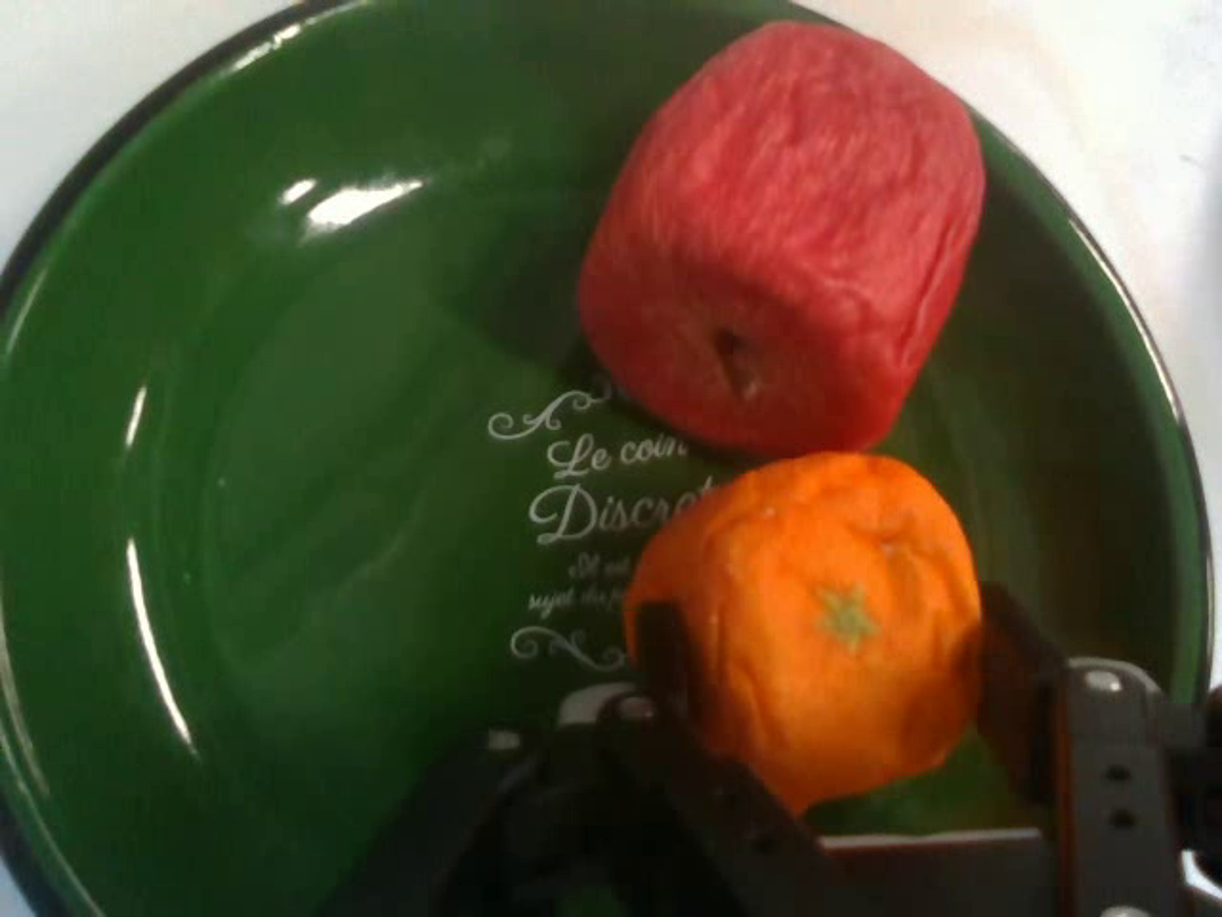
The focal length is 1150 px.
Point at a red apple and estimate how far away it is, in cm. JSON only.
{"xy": [783, 230], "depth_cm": 18.9}
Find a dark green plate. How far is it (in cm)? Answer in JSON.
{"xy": [287, 478], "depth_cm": 22.4}
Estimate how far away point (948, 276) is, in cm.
20.0
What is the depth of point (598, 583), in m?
0.228
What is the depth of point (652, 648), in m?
0.164
